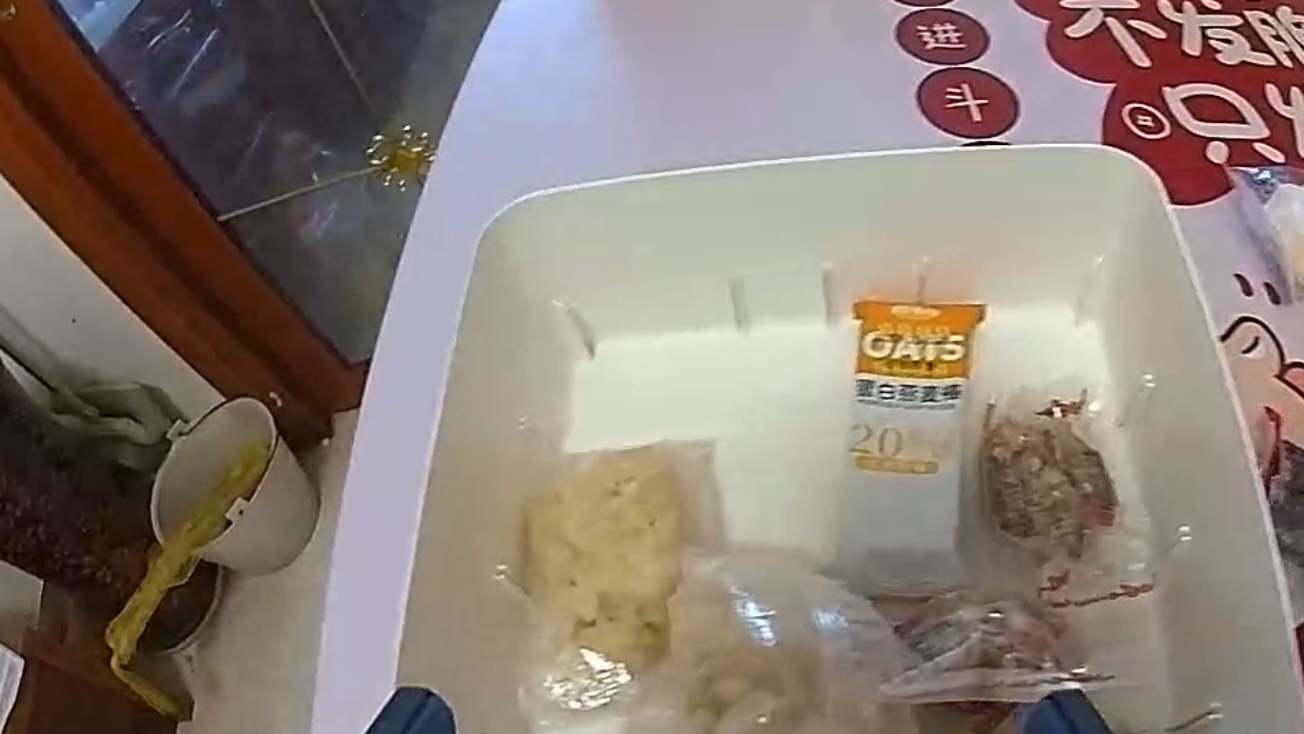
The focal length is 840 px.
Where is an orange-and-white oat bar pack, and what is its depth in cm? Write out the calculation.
Location: (911, 427)
Edges: (849, 441), (964, 449)
Size in pixels = sqrt((964 - 849)^2 + (449 - 441)^2) = 115 px
Real size: about 4.0 cm
Distance from the camera = focal length * real size / size in pixels = 840 * 4.0 / 115 = 29.2 cm
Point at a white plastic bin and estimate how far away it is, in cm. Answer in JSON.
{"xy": [1214, 427], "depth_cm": 21.8}
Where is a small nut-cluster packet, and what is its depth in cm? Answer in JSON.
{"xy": [1049, 475], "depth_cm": 26.4}
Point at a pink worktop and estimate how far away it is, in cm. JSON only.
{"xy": [707, 71], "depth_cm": 44.1}
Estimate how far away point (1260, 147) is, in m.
0.356
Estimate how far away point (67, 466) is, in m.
0.902
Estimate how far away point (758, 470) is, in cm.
31.5
